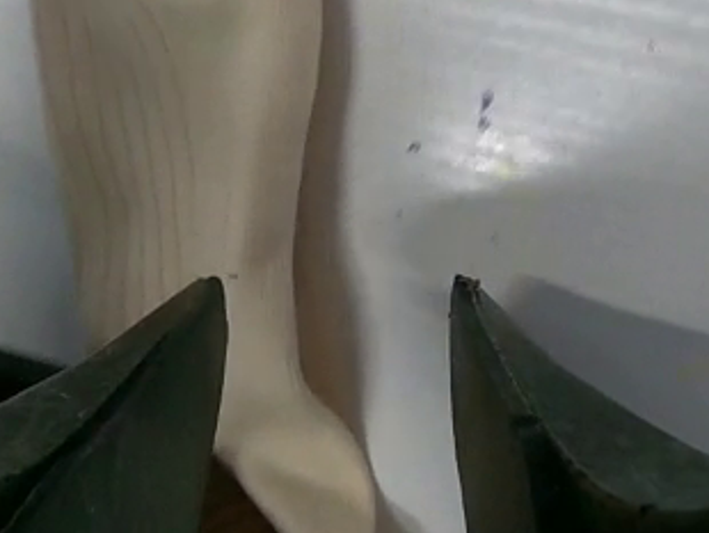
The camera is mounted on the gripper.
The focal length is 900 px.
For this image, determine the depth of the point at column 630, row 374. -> 14.5 cm
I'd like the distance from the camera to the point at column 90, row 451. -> 8.3 cm
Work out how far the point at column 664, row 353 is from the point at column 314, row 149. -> 7.5 cm
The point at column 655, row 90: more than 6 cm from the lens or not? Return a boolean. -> true
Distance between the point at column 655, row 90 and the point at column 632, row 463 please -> 7.0 cm
